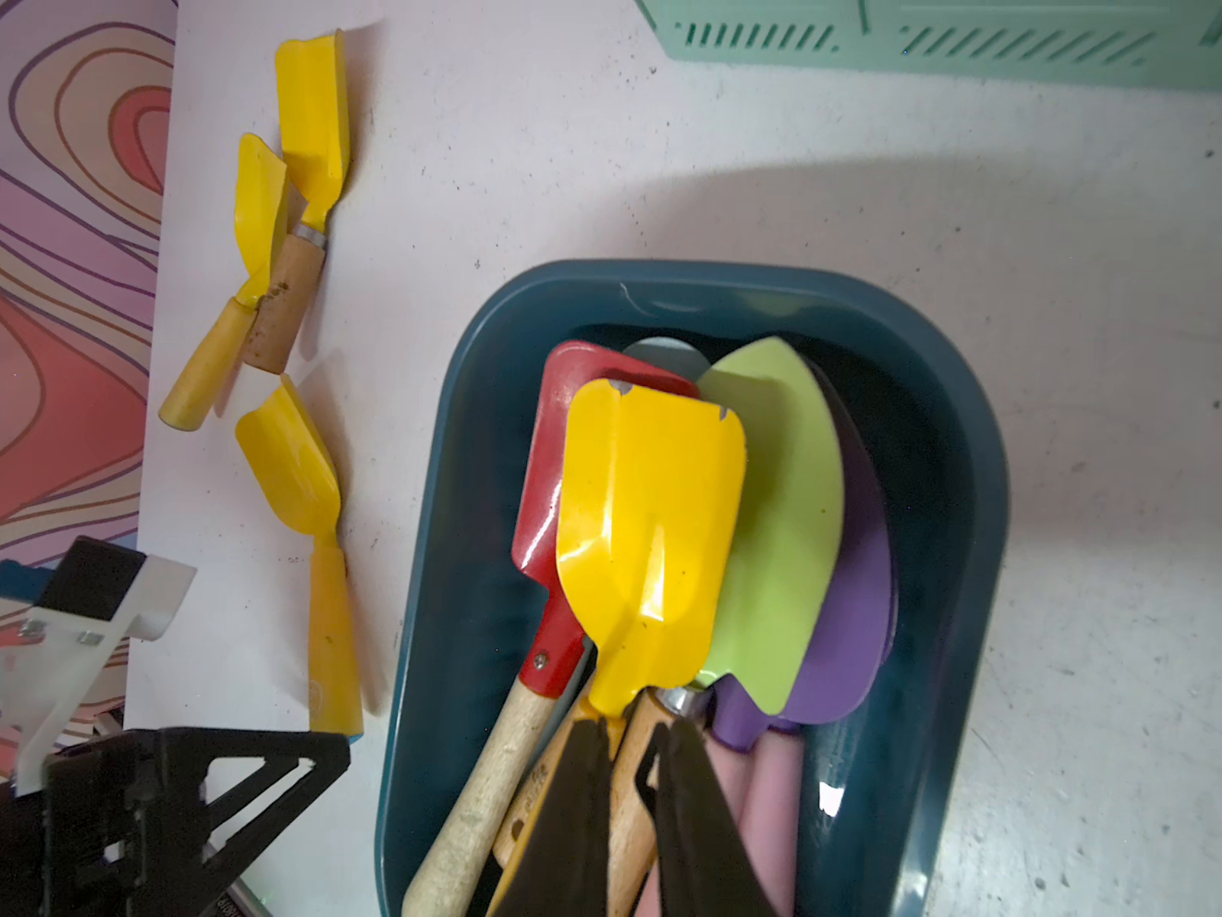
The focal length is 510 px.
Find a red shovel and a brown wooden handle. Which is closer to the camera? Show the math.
Red shovel: at (441, 889), depth ≈ 17.6 cm
Brown wooden handle: at (288, 297), depth ≈ 31.7 cm
Comparison: 17.6 < 31.7
Answer: red shovel
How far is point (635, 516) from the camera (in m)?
0.148
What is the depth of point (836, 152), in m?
0.179
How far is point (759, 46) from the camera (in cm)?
18.3
